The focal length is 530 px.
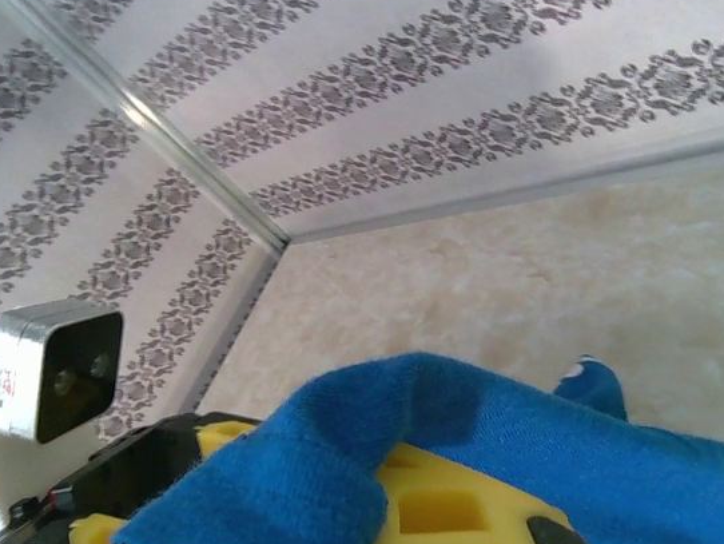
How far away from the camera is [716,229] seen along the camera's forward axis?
1.504 ft

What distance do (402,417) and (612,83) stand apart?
21.36 inches

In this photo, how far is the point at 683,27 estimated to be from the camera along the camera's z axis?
456mm

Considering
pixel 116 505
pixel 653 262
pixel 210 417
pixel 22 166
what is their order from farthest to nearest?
1. pixel 22 166
2. pixel 653 262
3. pixel 210 417
4. pixel 116 505

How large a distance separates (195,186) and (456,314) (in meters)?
0.548

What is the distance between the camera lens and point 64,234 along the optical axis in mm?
755

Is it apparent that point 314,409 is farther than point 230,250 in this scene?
No

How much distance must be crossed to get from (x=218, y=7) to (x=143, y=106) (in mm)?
273

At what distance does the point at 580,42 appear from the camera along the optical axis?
1.641 feet

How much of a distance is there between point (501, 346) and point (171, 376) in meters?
0.570

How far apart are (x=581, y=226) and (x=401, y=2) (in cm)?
29.9

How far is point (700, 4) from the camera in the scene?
0.437 meters

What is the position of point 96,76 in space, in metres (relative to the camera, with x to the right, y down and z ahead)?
(-0.405, -0.298, 0.778)

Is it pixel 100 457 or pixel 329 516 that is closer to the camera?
pixel 329 516

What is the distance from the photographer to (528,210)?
24.36 inches

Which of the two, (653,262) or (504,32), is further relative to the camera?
(504,32)

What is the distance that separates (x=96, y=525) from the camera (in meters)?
0.152

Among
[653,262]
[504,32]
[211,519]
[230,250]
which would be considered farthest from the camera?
[230,250]

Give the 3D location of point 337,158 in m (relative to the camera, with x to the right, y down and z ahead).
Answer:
(-0.037, -0.168, 0.772)

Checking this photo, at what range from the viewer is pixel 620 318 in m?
0.463

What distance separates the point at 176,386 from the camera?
0.861 meters

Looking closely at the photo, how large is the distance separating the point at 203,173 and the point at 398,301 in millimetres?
455

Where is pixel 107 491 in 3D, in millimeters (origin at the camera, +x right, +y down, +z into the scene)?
(-95, 82, 193)
